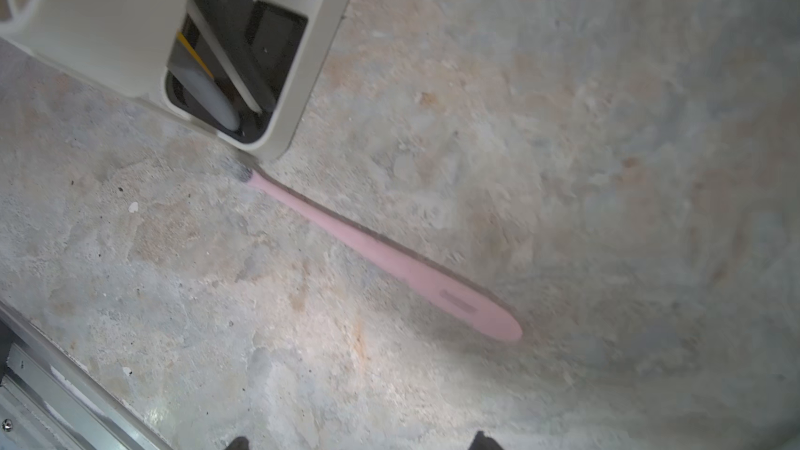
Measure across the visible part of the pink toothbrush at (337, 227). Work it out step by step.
True size ≈ 19.3 cm
Endpoints: (226, 162), (520, 336)
Size in pixels = √((520 − 226)² + (336 − 162)²) = 342 px
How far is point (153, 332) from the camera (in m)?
0.226
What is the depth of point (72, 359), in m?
0.256
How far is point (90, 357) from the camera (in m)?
0.249
